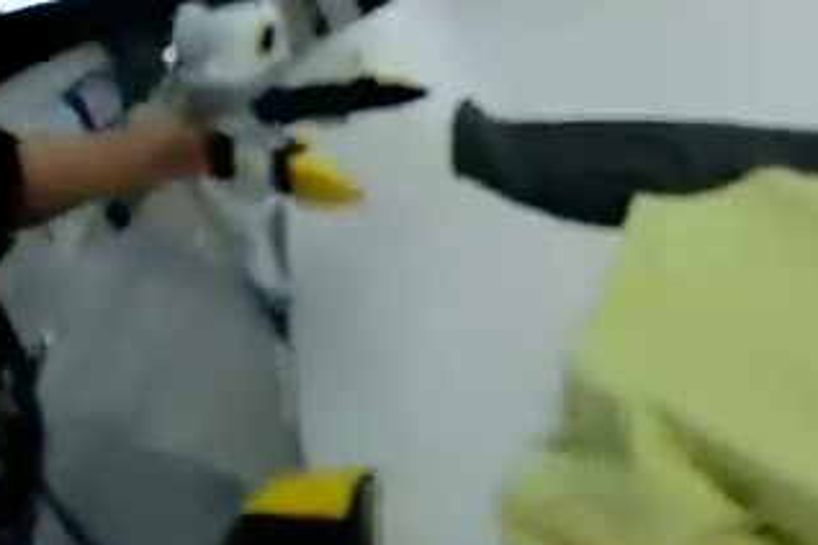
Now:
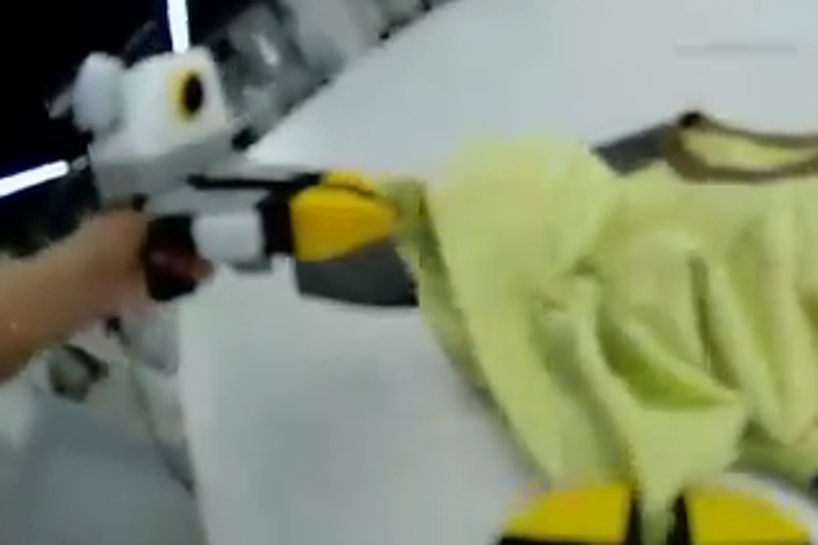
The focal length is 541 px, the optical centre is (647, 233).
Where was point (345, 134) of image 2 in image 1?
[503, 21]
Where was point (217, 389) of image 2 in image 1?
[327, 251]
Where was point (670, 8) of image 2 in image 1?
out of view
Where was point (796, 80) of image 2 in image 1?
out of view
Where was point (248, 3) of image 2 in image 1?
out of view
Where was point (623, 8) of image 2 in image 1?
out of view
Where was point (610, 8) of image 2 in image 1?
out of view
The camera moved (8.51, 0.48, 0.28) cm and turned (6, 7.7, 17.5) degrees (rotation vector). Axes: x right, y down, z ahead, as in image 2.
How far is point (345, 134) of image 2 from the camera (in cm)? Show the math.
Match in image 1: (503, 21)
Lens distortion: too large to triangulate
Depth: about 83.0 cm
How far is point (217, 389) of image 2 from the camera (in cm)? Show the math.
Match in image 1: (327, 251)
Lens distortion: too large to triangulate
Depth: about 36.5 cm
